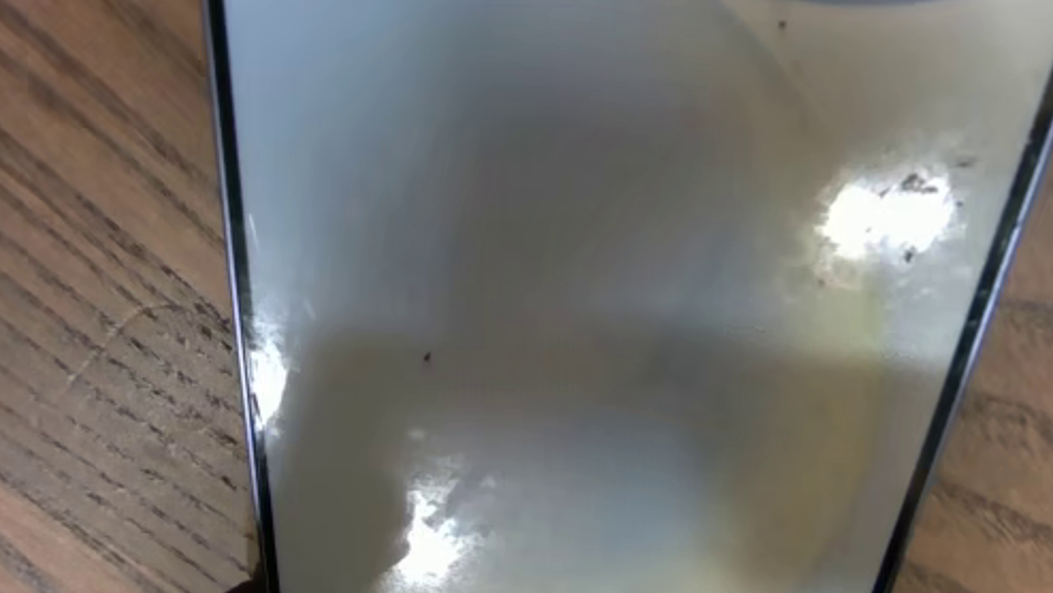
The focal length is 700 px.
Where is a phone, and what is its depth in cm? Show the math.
Position in the image: (574, 376)
Opposite edges: (244, 375), (966, 375)
Span in pixels = 966 - 244 = 722 px
Actual span ≈ 8.4 cm
Distance = focal length * actual span / span in pixels = 700 * 8.4 / 722 = 8.1 cm
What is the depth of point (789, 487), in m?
0.083
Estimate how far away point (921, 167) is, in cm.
7.1
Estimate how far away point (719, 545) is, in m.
0.086
